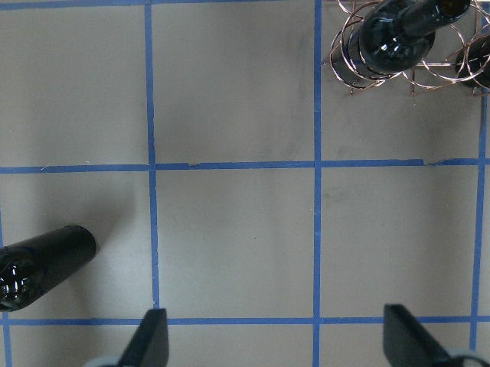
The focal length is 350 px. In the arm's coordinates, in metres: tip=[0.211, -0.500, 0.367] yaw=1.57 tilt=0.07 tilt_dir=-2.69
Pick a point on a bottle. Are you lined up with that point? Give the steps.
Bottle: at (38, 263)
Spot straight below the gripper: (263, 214)
Error right in the picture ~ -0.257 m
Error up in the picture ~ -0.035 m
Picture right, in the arm's axes = (cos(yaw), sin(yaw)) = (cos(1.57), sin(1.57)) = (0.001, 1.000)
Picture up, in the arm's axes = (-sin(yaw), cos(yaw)) = (-1.000, 0.001)
Move = error right * picture right + error up * picture up = -0.257 * (0.001, 1.000) + (-0.035) * (-1.000, 0.001) = (0.035, -0.257) m
New position = tip + move = (0.211, -0.500) + (0.035, -0.257) = (0.246, -0.757) m
Distance to move = sqrt(0.035**2 + (-0.257)**2) = 0.259 m
Lined up (within 0.02 m)? 0.259 >= 0.02, so no
